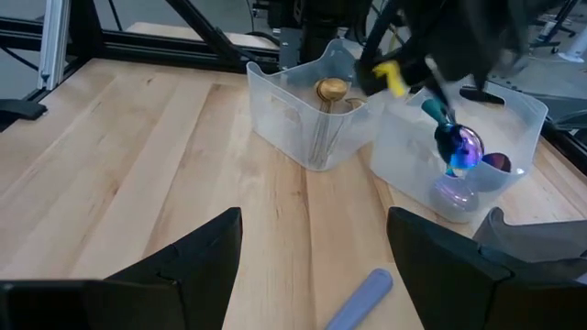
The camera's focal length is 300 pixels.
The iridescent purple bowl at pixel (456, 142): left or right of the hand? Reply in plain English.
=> That's right.
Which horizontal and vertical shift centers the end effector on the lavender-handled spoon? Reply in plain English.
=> 4.3 cm to the right and 12.1 cm down in the gripper's frame.
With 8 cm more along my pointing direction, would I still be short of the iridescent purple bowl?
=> Yes.
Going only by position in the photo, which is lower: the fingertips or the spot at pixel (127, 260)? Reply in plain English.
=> In the photo, the spot at pixel (127, 260) appears lower than the fingertips.
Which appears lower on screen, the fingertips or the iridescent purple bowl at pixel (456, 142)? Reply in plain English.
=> The fingertips are lower in the photo.
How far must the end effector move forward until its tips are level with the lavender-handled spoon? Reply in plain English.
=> 8.1 cm from the fingertips.
